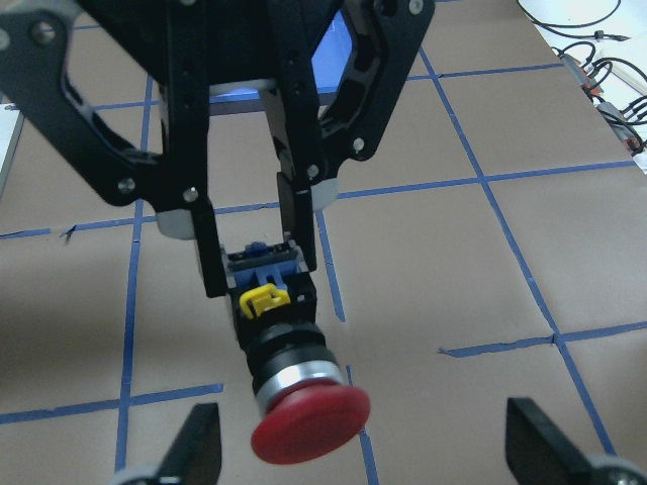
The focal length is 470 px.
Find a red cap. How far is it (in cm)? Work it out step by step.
Location: (308, 433)
Edges: (253, 451), (366, 394)
Apparent size = sqrt((366 - 253)^2 + (451 - 394)^2) = 127 px
True size: about 4.4 cm
Distance from the camera = focal length * true size / apparent size = 470 * 4.4 / 127 = 16.3 cm
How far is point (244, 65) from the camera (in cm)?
16.3
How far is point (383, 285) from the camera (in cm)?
56.8
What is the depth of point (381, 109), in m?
0.187
